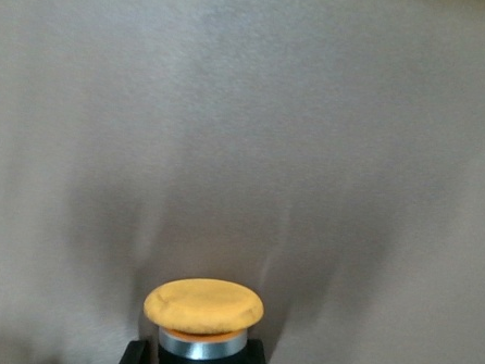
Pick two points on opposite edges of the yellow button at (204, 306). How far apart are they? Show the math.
Real size ≈ 3.9 cm
Endpoints: (144, 306), (262, 306)
Size in pixels = 262 - 144 = 118 px
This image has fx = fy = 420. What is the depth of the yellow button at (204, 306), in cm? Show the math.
Distance = focal length · real size / size in pixels = 420 · 3.9 / 118 = 13.9 cm
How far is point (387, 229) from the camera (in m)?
0.153
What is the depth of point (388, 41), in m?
0.143
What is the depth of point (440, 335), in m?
0.159
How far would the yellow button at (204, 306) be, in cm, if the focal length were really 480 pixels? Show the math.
Distance = focal length · real size / size in pixels = 480 · 3.9 / 118 = 15.9 cm
